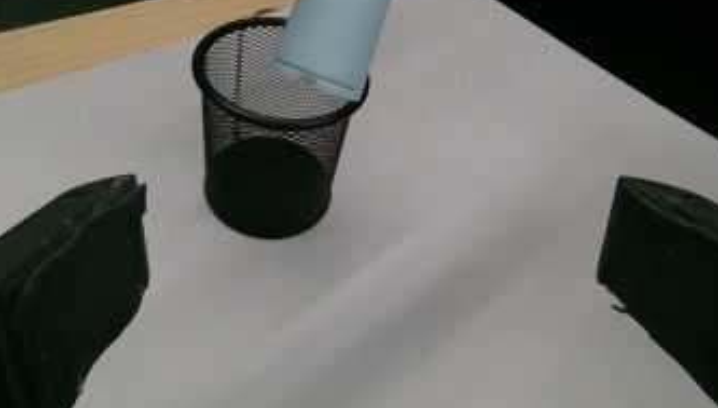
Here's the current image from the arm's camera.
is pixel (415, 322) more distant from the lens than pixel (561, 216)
No

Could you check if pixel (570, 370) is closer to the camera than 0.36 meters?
Yes

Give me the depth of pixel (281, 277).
~0.276 meters

